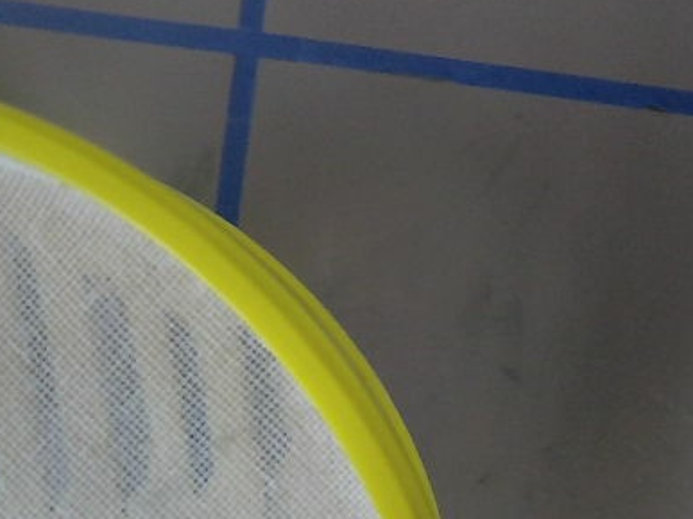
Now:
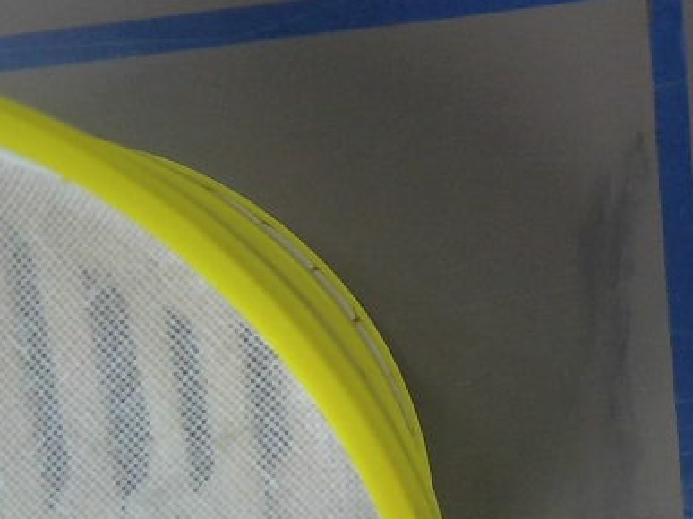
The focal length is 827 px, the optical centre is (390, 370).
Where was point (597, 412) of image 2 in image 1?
hidden
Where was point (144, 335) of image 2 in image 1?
moved
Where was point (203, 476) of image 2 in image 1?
moved
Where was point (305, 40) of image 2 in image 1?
out of view
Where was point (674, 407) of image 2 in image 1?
hidden
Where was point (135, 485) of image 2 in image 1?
moved
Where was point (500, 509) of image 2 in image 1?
hidden
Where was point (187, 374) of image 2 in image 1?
moved
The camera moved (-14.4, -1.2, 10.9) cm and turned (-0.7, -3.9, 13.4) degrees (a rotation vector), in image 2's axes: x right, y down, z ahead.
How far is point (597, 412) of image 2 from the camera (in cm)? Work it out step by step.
In image 1: hidden, so can't triangulate
Depth by eye: about 24.9 cm
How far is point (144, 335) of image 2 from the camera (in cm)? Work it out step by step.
In image 1: it moved, so can't triangulate
Depth by eye: about 14.8 cm
